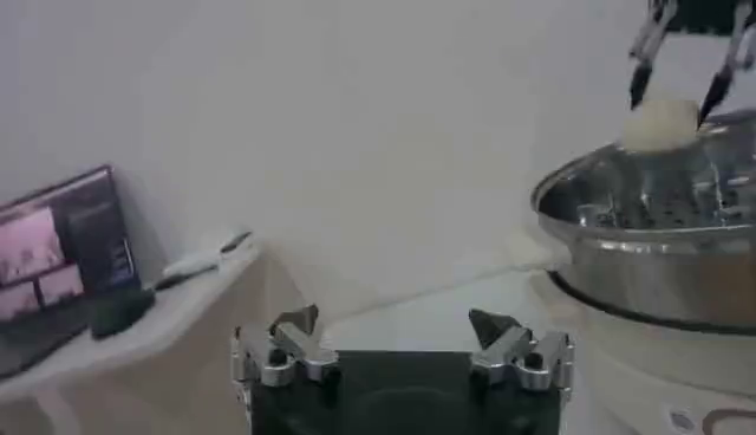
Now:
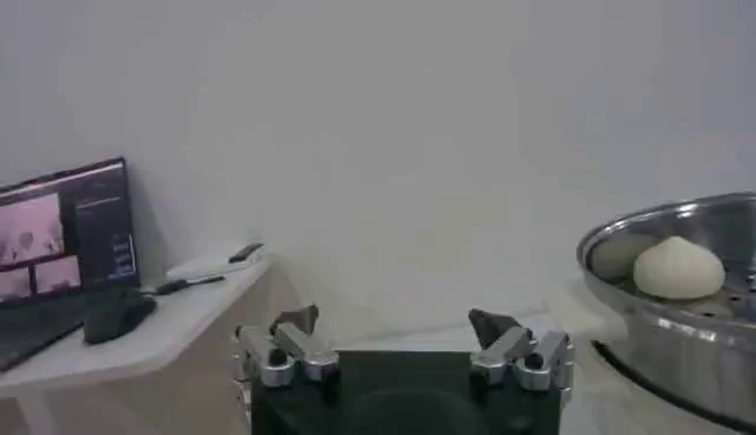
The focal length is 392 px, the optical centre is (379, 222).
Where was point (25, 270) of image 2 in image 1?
[29, 284]
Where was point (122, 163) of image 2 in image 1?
[107, 170]
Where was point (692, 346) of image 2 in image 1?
[623, 260]
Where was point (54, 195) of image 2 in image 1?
[47, 210]
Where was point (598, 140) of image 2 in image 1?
[560, 92]
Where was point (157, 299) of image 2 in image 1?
[156, 294]
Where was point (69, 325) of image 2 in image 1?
[74, 327]
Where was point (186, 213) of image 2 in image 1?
[175, 211]
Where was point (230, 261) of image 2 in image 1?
[222, 251]
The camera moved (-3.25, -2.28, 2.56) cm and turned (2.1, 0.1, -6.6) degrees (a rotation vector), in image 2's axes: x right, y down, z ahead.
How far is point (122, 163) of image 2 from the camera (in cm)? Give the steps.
In image 1: (107, 170)
Lens distortion: small
Corrected for the turn = (107, 170) rotated by (-2.1, -0.1, 6.6) degrees = (114, 154)
Shift in y = 154 - 163 = -9 px, too small to triangulate
Depth ~ 75.4 cm
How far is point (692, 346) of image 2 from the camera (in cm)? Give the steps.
In image 1: (623, 260)
Lens distortion: small
Corrected for the turn = (623, 260) rotated by (-2.1, -0.1, 6.6) degrees = (617, 302)
Shift in x = 617 - 692 = -75 px
Pixels from centre = 617 - 379 = 238 px
Depth = (focal length * move right - pixels from centre * move ahead) / shift = (392 * (-3.25) - 238 * 2.56) / (-75) = (-1274 - 609.28) / (-75) = -1883.28 / (-75) = 25.1 cm
